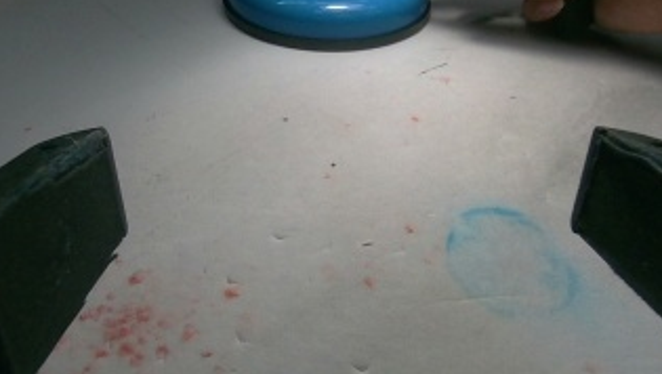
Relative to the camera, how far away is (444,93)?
243mm

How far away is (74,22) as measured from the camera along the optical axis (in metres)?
0.284

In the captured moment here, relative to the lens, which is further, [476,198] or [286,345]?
[476,198]

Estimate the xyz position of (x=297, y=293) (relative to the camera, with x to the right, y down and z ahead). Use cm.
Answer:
(-1.1, 3.5, 15.2)

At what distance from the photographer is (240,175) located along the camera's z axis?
0.191m

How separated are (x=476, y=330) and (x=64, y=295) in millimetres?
119

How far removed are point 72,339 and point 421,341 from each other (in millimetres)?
105

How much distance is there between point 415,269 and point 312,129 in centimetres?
8.8

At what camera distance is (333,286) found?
154 mm

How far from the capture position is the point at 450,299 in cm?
15.3

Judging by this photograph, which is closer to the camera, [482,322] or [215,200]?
[482,322]

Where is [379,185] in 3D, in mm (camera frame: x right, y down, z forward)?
(20, -1, 190)

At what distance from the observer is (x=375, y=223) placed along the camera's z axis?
0.175 metres

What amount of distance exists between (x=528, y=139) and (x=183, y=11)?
0.763 ft

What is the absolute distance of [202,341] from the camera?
0.138 m

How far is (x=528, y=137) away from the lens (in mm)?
219

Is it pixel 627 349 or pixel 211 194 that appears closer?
pixel 627 349

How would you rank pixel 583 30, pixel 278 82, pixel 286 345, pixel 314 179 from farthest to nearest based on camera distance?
1. pixel 583 30
2. pixel 278 82
3. pixel 314 179
4. pixel 286 345

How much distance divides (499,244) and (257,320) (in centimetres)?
9.2

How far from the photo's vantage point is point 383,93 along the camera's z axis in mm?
241

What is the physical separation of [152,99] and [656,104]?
0.267 m

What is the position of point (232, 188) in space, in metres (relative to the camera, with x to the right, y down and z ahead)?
(-0.040, 0.000, 0.185)

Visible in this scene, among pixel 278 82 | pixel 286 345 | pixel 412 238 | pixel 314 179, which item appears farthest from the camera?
pixel 278 82
